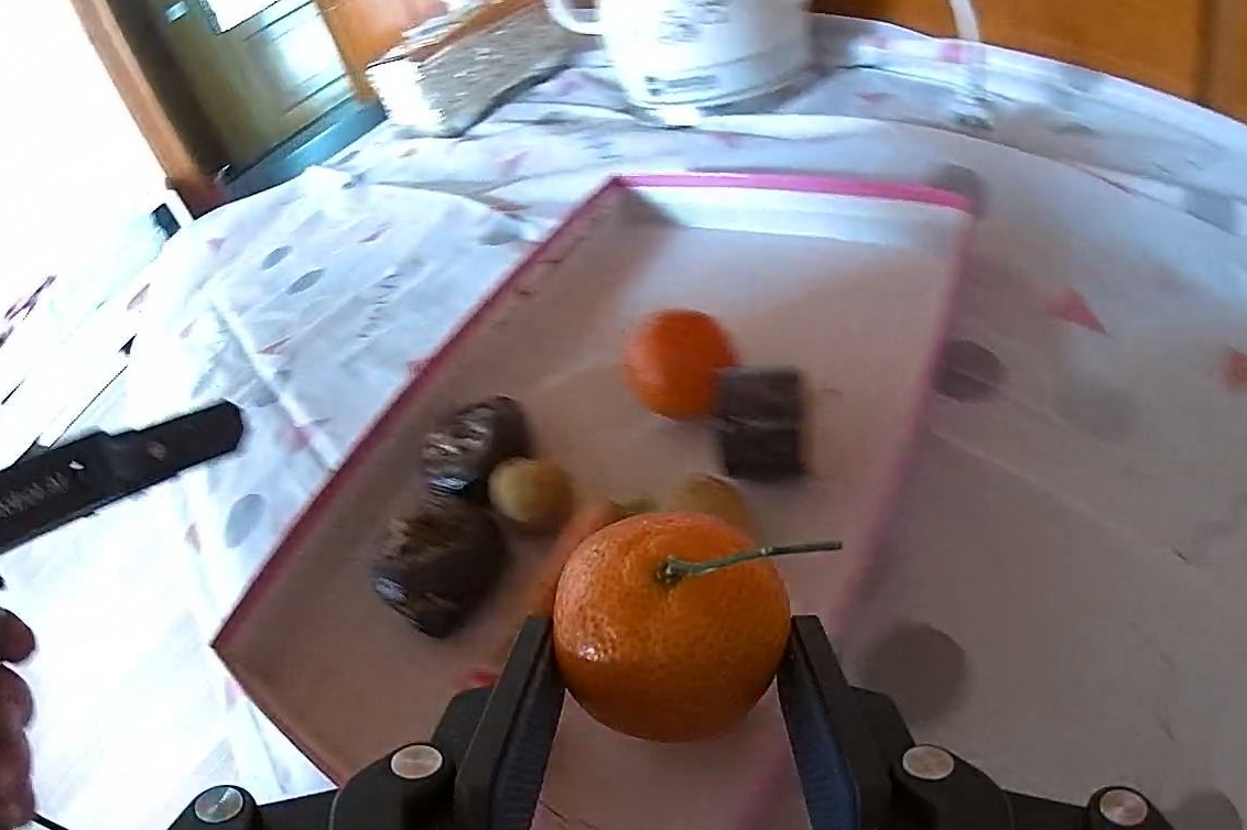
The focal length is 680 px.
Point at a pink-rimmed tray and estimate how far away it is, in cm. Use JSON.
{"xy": [834, 277], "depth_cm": 28.1}
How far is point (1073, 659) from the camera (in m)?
0.161
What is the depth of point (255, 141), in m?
3.151
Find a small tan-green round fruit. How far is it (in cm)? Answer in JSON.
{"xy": [528, 491], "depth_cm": 21.6}
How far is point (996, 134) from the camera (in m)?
0.346
